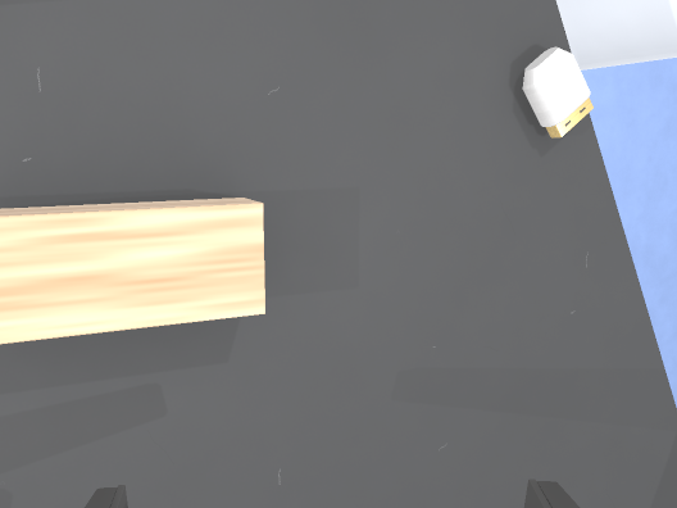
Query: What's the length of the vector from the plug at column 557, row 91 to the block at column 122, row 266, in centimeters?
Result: 17.8 cm
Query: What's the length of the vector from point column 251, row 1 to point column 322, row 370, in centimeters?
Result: 13.4 cm
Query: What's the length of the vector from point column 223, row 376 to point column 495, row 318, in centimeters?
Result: 12.0 cm
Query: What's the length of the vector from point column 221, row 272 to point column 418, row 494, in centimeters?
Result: 14.4 cm
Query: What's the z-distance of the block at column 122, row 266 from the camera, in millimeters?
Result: 180 mm
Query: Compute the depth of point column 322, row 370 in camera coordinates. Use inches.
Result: 9.5 in
